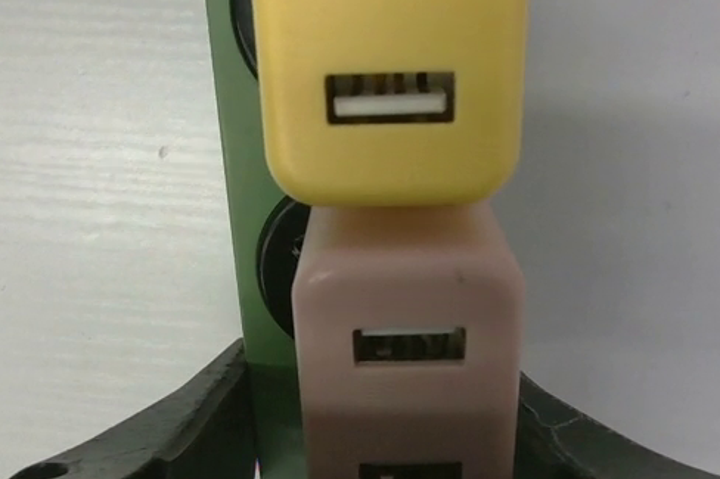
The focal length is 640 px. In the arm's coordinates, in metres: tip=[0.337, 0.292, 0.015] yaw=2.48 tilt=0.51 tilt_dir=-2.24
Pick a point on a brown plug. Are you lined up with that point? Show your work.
Brown plug: pixel (406, 344)
Going straight down, the gripper lands at: (361, 350)
Error right in the picture ≈ 0.006 m
Error up in the picture ≈ 0.034 m
Picture right, in the arm's axes = (cos(yaw), sin(yaw)) = (cos(2.48), sin(2.48)) = (-0.789, 0.614)
Picture up, in the arm's axes = (-sin(yaw), cos(yaw)) = (-0.614, -0.789)
Move = error right × picture right + error up × picture up = 0.006 × (-0.789, 0.614) + 0.034 × (-0.614, -0.789) = (-0.026, -0.023) m
Goal = tip + move = (0.337, 0.292) + (-0.026, -0.023) = (0.311, 0.269) m
Distance to move = √((-0.026)² + (-0.023)²) = 0.035 m
Lined up (within 0.02 m)? 0.035 ≥ 0.02, so no
